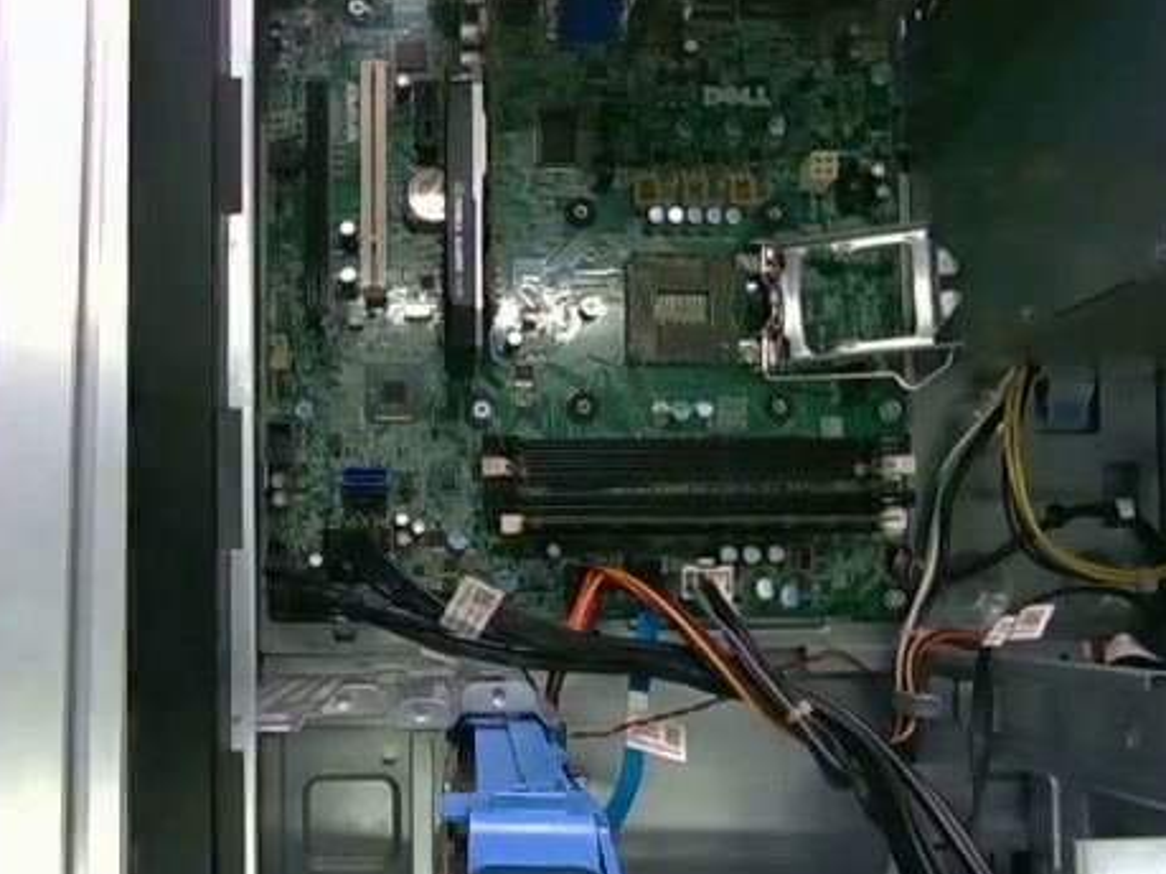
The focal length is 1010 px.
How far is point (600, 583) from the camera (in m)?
0.35
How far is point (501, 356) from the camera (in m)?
0.38
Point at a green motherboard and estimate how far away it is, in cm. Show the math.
Location: (727, 128)
Edges: (581, 565), (588, 47)
Size in the image = √((588 - 581)² + (565 - 47)²) = 518 px
Actual size ≈ 20.3 cm
Distance from the camera = focal length · actual size / size in the image = 1010 · 20.3 / 518 = 39.6 cm
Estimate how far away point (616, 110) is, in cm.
39.1
